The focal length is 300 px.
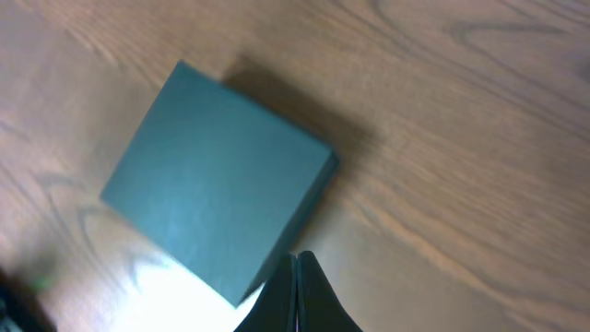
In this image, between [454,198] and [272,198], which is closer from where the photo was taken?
[272,198]

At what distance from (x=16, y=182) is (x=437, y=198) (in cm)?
63.5

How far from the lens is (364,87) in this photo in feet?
1.184

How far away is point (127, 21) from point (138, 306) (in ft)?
1.394

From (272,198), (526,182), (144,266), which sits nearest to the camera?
(272,198)

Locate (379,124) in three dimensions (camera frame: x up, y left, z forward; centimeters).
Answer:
(4.8, -10.2, 35.2)

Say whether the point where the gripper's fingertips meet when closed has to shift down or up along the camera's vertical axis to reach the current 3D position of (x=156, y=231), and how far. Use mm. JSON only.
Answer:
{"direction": "down", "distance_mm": 36}

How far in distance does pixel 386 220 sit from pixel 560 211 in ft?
0.555

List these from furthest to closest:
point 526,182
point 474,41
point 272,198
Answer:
point 474,41
point 526,182
point 272,198

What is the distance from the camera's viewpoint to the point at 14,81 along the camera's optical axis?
1.685 feet

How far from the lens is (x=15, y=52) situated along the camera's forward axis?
0.520m

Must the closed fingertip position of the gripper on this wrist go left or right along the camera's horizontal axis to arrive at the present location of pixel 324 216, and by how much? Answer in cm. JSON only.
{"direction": "right", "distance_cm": 3.9}

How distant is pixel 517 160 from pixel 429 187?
92mm

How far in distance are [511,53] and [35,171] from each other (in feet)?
2.253

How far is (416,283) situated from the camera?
0.324 metres

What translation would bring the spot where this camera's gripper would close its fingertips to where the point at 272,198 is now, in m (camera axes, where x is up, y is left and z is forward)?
(0.002, 0.019, 0.191)

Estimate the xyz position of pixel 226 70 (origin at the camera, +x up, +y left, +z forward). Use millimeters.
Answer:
(129, 91, 411)

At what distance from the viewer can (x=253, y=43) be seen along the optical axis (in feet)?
1.328

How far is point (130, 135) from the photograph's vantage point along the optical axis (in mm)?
439

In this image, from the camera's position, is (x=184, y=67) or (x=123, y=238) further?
(x=123, y=238)

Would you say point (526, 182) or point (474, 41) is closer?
point (526, 182)

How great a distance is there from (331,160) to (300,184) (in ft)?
0.144

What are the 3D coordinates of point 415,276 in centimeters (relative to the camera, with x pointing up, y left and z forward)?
(-12.2, -13.4, 32.5)

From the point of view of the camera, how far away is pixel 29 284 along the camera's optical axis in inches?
18.01

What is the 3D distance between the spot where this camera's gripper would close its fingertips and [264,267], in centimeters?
20.4

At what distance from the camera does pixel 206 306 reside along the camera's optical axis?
0.382 metres

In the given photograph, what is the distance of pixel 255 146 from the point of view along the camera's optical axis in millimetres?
297
